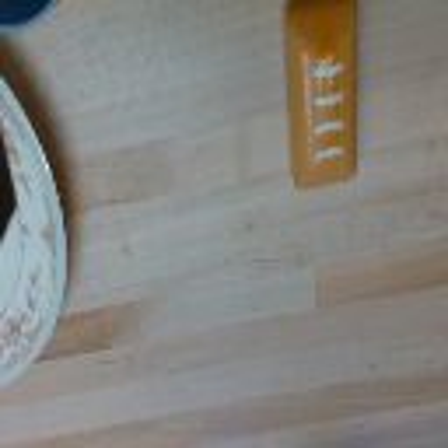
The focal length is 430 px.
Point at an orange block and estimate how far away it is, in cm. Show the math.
Location: (323, 92)
Edges: (288, 94), (355, 94)
Apparent size = 355 - 288 = 67 px
Physical size ≈ 4.9 cm
Depth = focal length · physical size / apparent size = 430 · 4.9 / 67 = 31.4 cm
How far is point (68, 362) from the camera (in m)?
0.410
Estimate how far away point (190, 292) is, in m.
0.389
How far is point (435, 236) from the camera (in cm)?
37.4
